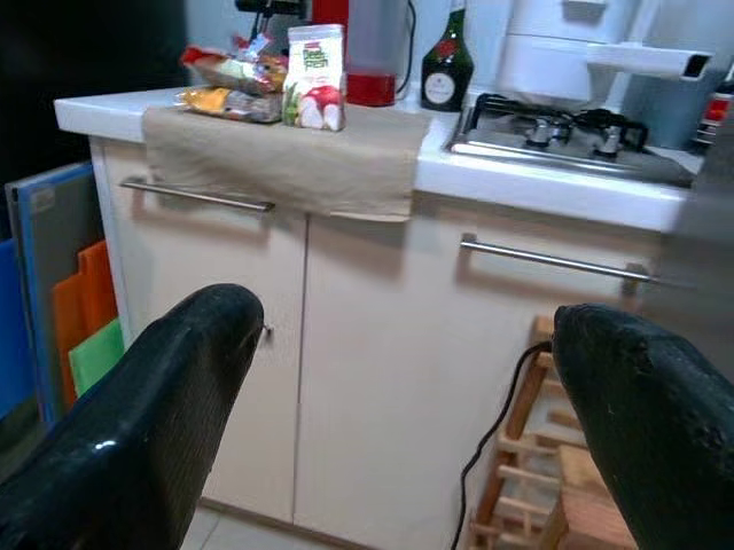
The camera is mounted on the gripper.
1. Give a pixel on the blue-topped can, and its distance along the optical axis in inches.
no blue-topped can in this image
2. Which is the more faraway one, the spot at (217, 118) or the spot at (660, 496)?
spot at (217, 118)
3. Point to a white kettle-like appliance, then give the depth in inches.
(574, 47), 28.4 inches
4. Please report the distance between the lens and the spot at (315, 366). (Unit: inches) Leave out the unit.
26.2
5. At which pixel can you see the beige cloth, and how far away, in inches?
(288, 155), 20.7 inches
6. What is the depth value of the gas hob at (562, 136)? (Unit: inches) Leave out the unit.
23.6
